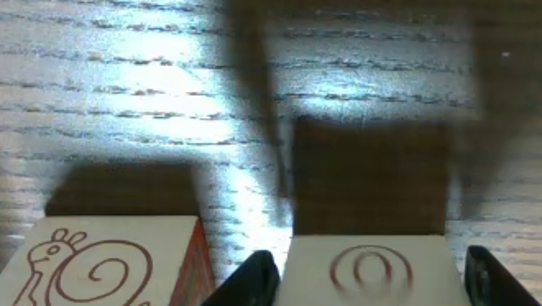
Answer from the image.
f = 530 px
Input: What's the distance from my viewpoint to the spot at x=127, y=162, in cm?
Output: It's 10.0 cm away.
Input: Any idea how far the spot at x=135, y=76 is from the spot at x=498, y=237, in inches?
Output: They're about 2.9 in apart.
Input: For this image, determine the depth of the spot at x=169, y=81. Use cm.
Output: The spot at x=169, y=81 sits about 8.9 cm away.
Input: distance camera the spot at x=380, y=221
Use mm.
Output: Depth: 102 mm.
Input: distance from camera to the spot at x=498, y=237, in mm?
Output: The spot at x=498, y=237 sits about 101 mm away.
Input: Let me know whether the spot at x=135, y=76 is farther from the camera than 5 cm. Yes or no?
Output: Yes
